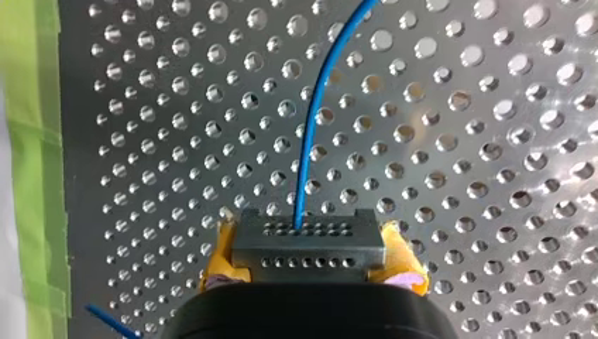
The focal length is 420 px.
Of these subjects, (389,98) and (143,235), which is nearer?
(389,98)

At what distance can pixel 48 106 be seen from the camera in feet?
0.84

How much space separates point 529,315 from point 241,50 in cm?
20.5

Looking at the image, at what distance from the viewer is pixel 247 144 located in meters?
0.23

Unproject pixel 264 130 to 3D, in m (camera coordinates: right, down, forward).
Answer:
(-0.019, -0.027, 0.226)

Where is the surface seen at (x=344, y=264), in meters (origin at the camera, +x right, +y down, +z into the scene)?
(0.012, 0.023, 0.117)

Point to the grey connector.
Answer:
(308, 245)

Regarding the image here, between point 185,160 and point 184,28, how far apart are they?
0.07m

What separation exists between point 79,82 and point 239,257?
0.609ft

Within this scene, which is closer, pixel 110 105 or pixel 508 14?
pixel 508 14

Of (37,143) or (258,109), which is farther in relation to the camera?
(37,143)

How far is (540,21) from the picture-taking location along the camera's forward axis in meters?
0.17

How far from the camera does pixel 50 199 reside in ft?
0.94

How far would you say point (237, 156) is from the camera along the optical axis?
236 mm

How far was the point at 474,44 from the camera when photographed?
18.5 centimetres

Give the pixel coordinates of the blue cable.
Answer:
[310, 141]

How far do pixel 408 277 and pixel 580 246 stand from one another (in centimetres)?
14.2

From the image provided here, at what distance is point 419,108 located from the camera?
7.91 inches

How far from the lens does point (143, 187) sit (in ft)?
0.86
